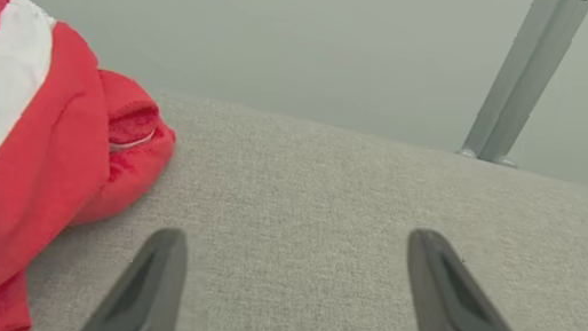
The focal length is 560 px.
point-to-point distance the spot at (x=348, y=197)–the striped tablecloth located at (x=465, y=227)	Not in the image.
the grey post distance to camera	72.4 cm.
